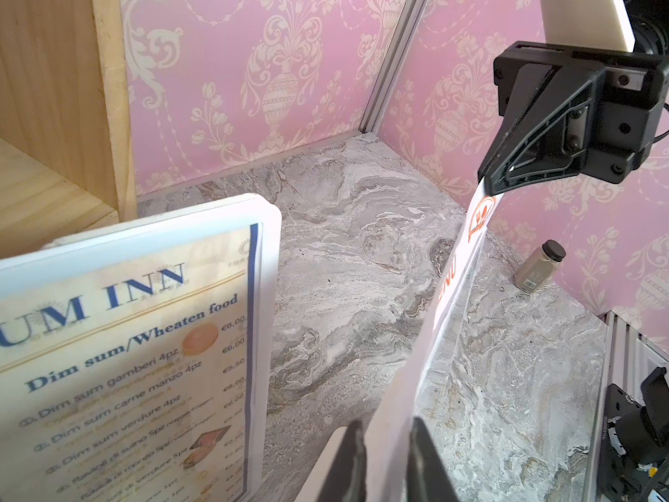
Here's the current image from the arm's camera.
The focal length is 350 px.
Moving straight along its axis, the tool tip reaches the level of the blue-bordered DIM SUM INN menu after 4 centimetres.
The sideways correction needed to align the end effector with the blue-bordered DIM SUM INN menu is 13 centimetres left.
